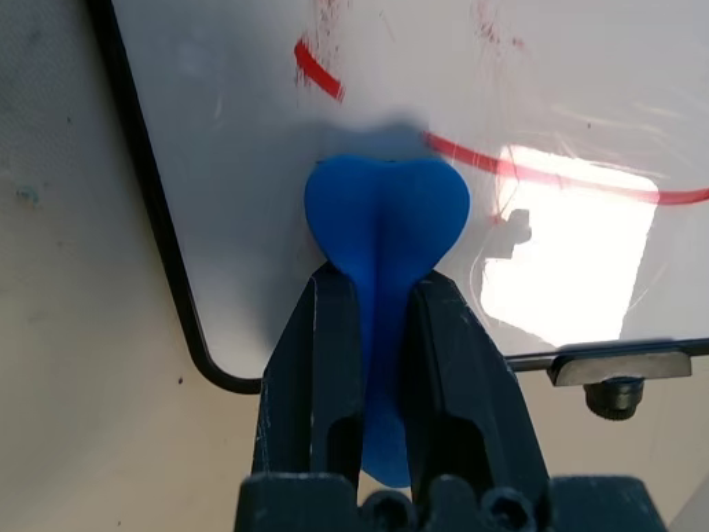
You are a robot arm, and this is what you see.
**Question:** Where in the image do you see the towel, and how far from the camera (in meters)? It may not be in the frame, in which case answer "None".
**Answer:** None

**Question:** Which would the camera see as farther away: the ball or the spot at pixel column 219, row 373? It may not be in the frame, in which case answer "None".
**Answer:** None

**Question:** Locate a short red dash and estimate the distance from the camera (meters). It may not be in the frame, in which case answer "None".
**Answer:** column 316, row 72, 0.11 meters

